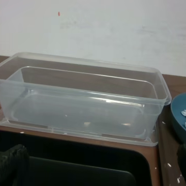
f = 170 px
[request] How far would the fingers have to move in a straight line to touch the plate near x=183, y=129?
a. 53 cm
b. 25 cm
c. 17 cm
d. 36 cm
[reply] b. 25 cm
[request] How long is a straight line from the fingertips to the tub near x=75, y=98?
a. 20 cm
b. 30 cm
c. 46 cm
[reply] a. 20 cm
[request] fingertips to the black tray near x=65, y=160, forward component along the tool axis only?
a. 4 cm
b. 7 cm
c. 12 cm
[reply] c. 12 cm
[request] sideways + vertical offset from gripper axis to the black tray near x=65, y=160
a. 6 cm to the right, then 14 cm up
b. 6 cm to the left, then 14 cm down
c. 6 cm to the right, then 14 cm down
d. 6 cm to the left, then 14 cm up
[reply] b. 6 cm to the left, then 14 cm down
